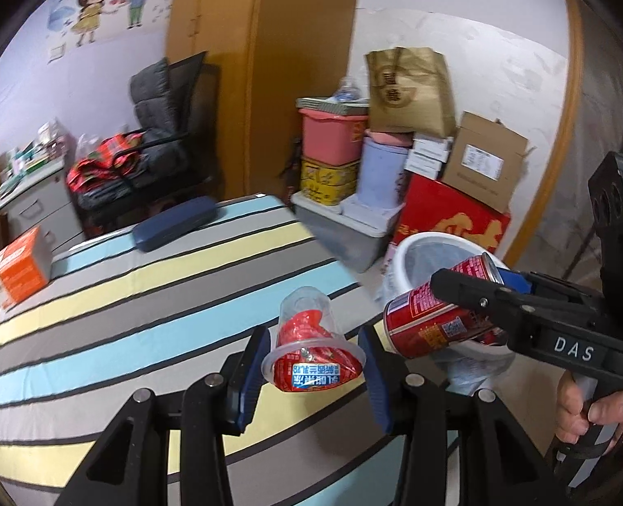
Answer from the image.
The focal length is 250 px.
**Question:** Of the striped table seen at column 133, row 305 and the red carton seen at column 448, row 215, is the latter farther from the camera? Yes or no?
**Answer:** Yes.

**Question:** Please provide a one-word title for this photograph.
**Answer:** Gripper

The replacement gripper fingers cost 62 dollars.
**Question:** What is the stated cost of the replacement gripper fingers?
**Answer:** The replacement gripper fingers cost 62 dollars.

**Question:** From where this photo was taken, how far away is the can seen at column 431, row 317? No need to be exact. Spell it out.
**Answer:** One hundred forty-nine millimetres.

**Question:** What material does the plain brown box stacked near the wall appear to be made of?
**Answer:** Cardboard

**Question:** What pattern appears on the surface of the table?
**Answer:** Multicoloured stripes

